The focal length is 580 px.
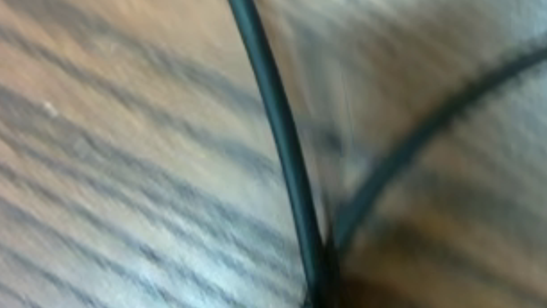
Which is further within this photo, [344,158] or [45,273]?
[45,273]

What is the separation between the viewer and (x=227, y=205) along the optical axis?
0.112m

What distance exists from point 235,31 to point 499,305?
6.9 centimetres

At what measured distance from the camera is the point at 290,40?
0.105m

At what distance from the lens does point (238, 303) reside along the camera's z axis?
0.114 m

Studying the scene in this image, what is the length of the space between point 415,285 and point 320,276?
1.7 centimetres

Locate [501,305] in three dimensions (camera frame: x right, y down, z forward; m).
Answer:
(0.040, 0.027, 0.100)

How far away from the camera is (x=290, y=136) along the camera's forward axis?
4.13 inches

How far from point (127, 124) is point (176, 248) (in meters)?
0.026

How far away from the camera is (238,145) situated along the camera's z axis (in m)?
0.110

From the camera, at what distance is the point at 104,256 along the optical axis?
121 millimetres

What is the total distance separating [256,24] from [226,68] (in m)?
0.010

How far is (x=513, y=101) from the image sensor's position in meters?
0.095

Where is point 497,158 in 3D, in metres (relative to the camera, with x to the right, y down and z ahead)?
(0.039, 0.001, 0.097)

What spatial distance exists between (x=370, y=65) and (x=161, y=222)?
0.051m

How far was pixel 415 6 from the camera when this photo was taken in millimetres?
98

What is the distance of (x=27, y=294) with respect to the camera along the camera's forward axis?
0.415 ft

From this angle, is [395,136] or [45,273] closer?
[395,136]

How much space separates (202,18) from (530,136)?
62 millimetres

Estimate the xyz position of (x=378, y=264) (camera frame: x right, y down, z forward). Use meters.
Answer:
(0.019, 0.020, 0.105)
